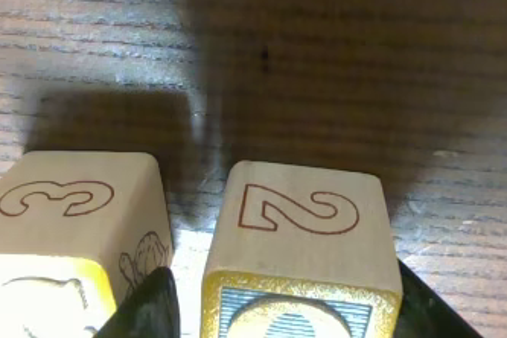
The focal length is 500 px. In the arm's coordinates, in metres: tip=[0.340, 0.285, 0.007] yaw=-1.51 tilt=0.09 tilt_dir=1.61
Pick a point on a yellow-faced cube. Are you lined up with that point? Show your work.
Yellow-faced cube: pixel (60, 241)
Going straight down, the gripper lands at: (261, 303)
Gap right in the picture ≈ -0.030 m
Gap up in the picture ≈ 0.023 m
Picture right, in the arm's axes = (cos(yaw), sin(yaw)) = (cos(-1.51), sin(-1.51)) = (0.061, -0.998)
Picture up, in the arm's axes = (-sin(yaw), cos(yaw)) = (0.998, 0.061)
Move = gap right × picture right + gap up × picture up = -0.030 × (0.061, -0.998) + 0.023 × (0.998, 0.061) = (0.021, 0.031) m
Goal = tip + move = (0.340, 0.285) + (0.021, 0.031) = (0.361, 0.316) m
Length of the move = √(0.021² + 0.031²) = 0.037 m
Lined up (within 0.02 m)? 0.037 ≥ 0.02, so no
